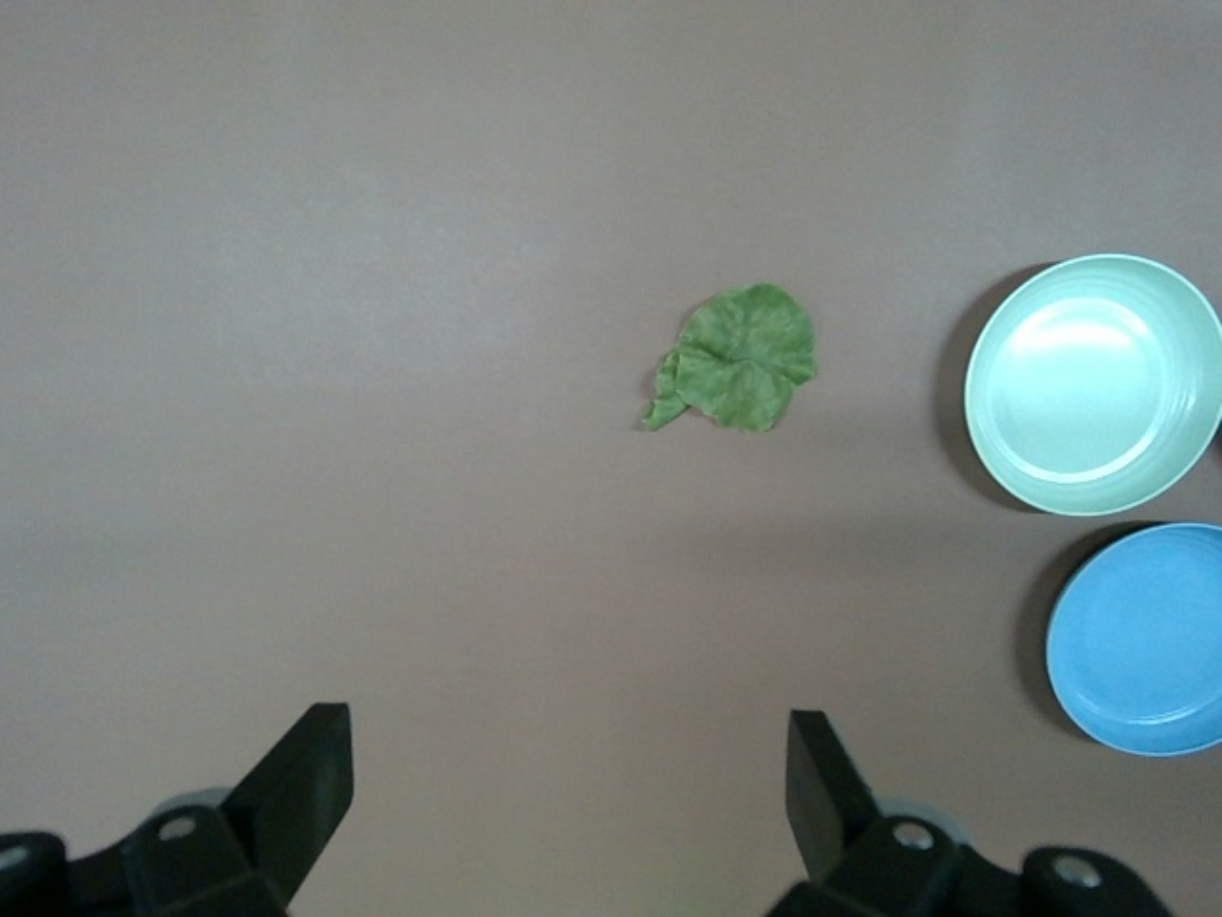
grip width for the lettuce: 0.116 m.
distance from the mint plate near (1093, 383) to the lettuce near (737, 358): 0.280 m.
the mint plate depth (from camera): 0.574 m.
